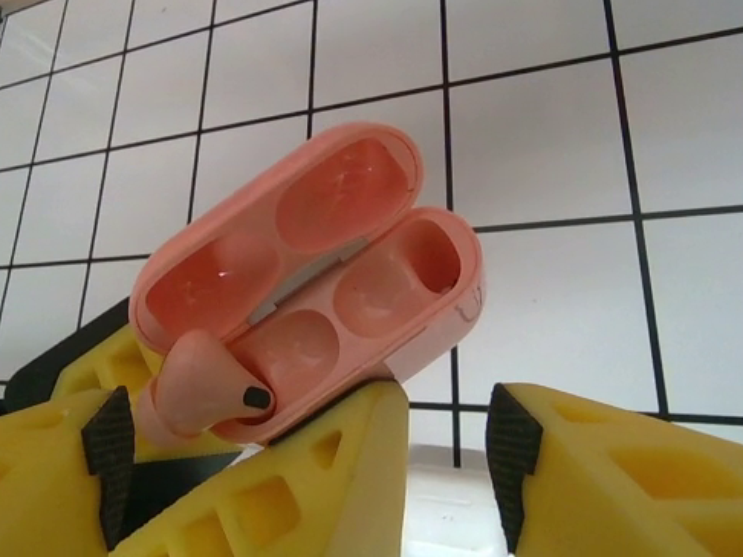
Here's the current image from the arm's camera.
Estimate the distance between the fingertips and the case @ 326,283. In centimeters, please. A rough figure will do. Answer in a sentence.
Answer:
The gap from the gripper tips to the case @ 326,283 is around 3 cm.
